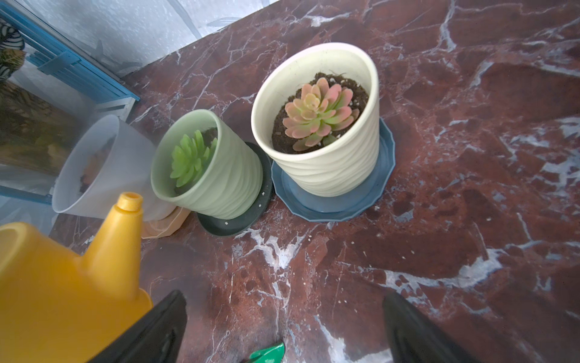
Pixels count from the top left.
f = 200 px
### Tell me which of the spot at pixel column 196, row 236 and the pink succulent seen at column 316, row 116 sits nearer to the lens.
the pink succulent seen at column 316, row 116

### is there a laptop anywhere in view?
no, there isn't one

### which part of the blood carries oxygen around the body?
red blood cells

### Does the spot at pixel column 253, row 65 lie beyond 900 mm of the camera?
no

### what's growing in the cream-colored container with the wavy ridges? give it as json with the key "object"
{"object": "succulent"}

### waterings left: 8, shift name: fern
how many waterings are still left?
there are 8 waterings left.

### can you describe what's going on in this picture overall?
a few potted succulents sit on a reddish-brown marbled surface, with saucers under the pots. a yellow plastic object with a spout pokes in from the left, and the dark tips of a gripper show along the bottom edge. there's a translucent pot at the left and a bit of something green near the bottom.

